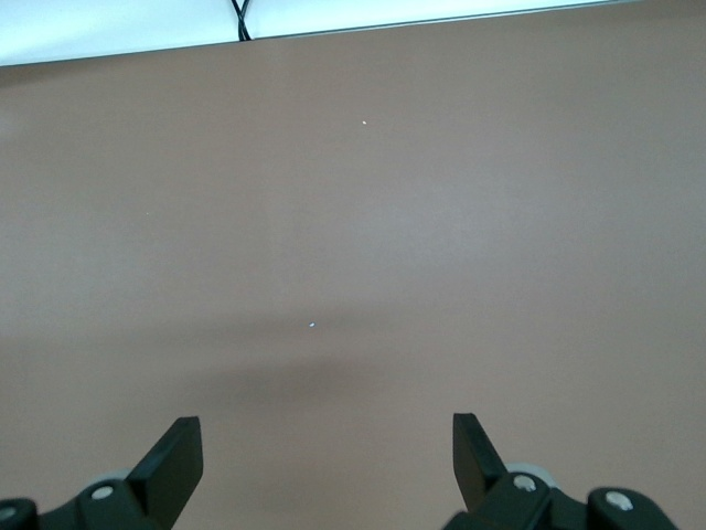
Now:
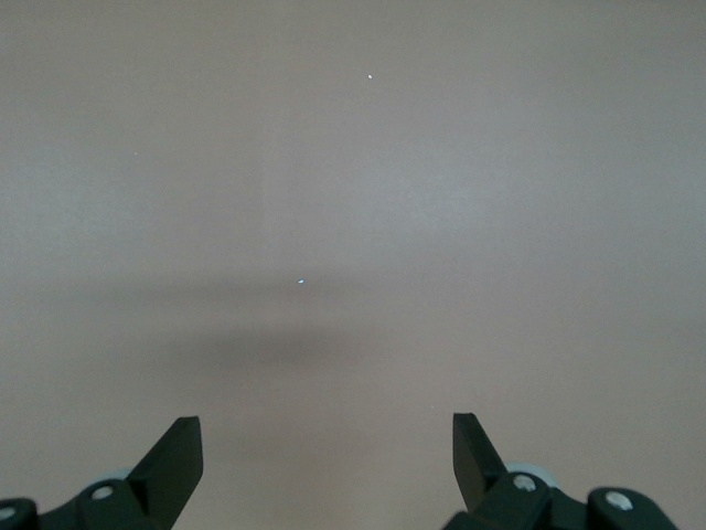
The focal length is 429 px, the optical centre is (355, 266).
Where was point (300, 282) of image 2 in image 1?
[311, 325]
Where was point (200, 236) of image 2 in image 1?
[211, 287]
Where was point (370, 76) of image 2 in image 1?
[364, 122]
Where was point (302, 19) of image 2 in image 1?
[296, 76]
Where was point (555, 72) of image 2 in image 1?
[543, 102]
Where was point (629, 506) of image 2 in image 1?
on the gripper
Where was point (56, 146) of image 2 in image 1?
[74, 212]
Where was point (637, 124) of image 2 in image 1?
[631, 145]
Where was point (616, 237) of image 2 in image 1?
[623, 258]
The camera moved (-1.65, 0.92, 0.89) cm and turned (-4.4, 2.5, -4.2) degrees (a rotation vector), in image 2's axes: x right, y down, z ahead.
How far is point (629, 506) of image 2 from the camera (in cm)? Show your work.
In image 1: it moves with the camera, so can't triangulate
Depth by eye ≈ 9.2 cm
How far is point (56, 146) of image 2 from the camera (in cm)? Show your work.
In image 1: (74, 212)
Lens distortion: small
With the camera's turn undone = (74, 212) rotated by (4.4, -2.5, 4.2) degrees = (48, 154)
Shift in x = 48 - 56 = -8 px, too small to triangulate
Depth by eye ≈ 59.4 cm
